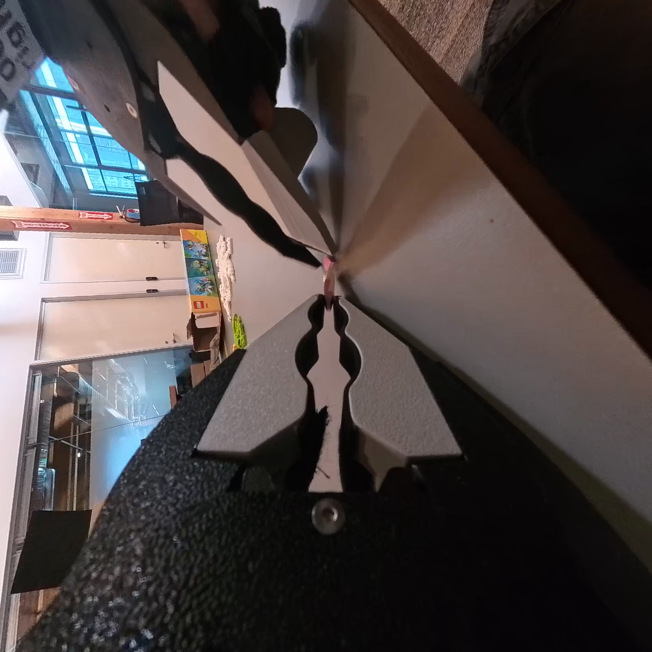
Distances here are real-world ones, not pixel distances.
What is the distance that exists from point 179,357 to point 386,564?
4.561m

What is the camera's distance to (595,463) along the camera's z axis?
0.209ft

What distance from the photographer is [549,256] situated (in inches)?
2.66

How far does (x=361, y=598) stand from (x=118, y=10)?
0.608 ft

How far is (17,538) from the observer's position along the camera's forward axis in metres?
2.653

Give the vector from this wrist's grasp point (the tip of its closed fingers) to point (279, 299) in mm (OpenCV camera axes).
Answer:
(-44, -10, 104)

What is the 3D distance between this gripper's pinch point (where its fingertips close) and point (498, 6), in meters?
0.247

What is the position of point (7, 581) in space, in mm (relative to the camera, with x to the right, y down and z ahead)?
(-2885, 2316, 2479)

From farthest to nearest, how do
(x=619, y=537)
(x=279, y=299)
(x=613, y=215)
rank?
(x=279, y=299)
(x=613, y=215)
(x=619, y=537)

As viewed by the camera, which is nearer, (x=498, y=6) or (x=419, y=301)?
(x=419, y=301)

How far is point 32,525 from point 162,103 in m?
1.785

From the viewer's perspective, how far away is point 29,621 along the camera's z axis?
254.4 cm

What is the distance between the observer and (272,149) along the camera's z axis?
0.123 meters

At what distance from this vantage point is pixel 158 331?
406.1cm

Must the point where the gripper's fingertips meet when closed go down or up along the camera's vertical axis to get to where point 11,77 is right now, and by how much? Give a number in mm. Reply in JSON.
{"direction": "up", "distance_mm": 95}

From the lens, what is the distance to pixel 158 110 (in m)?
0.134

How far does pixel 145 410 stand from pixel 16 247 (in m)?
2.999

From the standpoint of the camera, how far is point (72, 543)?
119.3 cm

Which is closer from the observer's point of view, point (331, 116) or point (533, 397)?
point (533, 397)

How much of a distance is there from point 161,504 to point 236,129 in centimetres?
13.0

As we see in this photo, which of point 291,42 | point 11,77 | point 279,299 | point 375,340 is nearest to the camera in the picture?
point 375,340

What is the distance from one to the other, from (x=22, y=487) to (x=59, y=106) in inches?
199.76

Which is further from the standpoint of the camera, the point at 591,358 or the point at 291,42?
the point at 291,42

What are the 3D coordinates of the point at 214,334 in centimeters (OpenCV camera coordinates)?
(-30.1, 2.3, 73.7)

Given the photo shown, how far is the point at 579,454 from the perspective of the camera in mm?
66

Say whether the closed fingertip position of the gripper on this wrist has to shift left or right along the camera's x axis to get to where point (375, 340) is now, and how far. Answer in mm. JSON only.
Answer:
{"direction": "right", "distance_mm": 18}

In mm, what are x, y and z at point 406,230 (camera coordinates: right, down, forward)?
(32, -37, 108)
